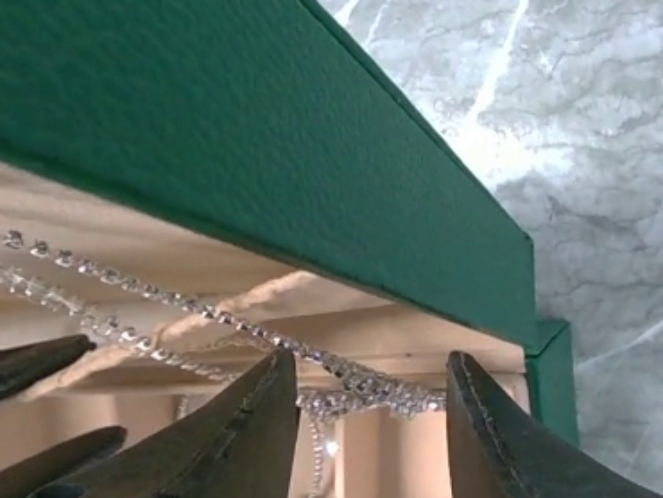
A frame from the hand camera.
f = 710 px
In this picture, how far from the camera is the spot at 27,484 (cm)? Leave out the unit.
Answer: 18.2
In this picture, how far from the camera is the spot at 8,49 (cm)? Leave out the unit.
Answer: 4.1
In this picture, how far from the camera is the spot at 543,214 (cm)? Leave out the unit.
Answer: 22.1
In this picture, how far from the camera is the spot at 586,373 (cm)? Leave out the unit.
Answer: 21.7
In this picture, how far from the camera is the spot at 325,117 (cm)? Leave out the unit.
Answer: 7.4
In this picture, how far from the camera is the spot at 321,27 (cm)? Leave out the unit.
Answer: 7.5
